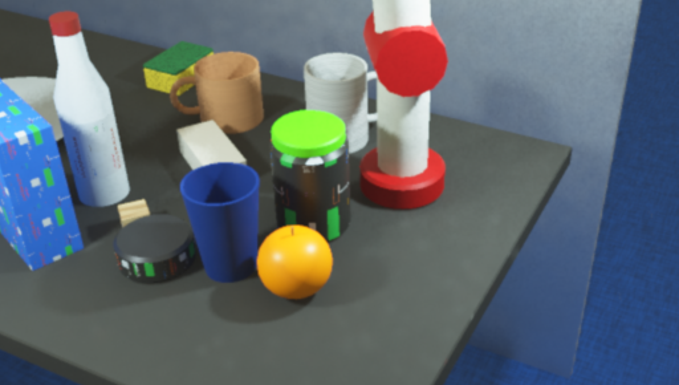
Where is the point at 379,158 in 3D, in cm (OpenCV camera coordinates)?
(4.9, -4.1, 101.1)

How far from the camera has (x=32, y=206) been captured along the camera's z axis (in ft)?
2.955

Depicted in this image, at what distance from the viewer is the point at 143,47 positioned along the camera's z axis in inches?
55.12

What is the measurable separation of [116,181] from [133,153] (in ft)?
0.367

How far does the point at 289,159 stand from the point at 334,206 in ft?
0.258

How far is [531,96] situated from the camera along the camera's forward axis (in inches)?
56.19

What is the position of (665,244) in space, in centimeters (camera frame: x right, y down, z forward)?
(82.4, 13.3, 207.6)

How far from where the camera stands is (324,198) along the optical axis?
3.017 feet

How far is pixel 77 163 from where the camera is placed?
1.001 metres

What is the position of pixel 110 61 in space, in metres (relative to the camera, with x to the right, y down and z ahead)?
(-0.363, -0.208, 1.358)

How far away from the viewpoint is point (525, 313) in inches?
66.63

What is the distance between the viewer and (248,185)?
2.947ft

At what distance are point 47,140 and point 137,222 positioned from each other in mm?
133

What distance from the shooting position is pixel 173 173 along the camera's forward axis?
1088mm

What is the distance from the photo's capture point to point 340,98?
1066mm
